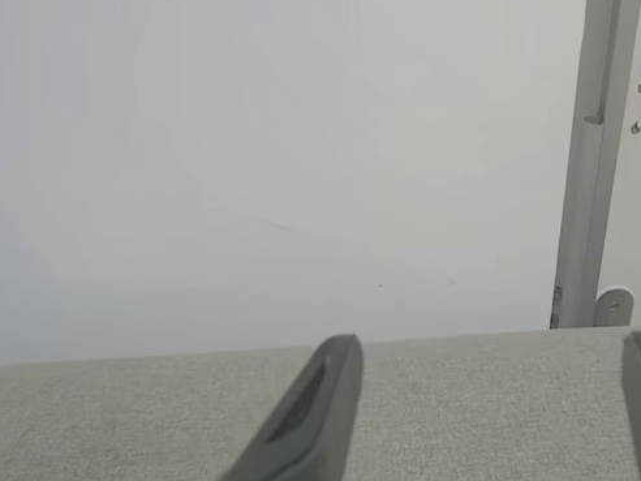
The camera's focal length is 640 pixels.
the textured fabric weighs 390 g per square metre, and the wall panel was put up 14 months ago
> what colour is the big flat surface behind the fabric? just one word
white
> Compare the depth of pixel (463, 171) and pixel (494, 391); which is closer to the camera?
pixel (494, 391)
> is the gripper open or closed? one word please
open
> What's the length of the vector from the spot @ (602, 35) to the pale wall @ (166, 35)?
about 33.7 cm
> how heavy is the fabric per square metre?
390 g per square metre
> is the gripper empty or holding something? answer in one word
empty
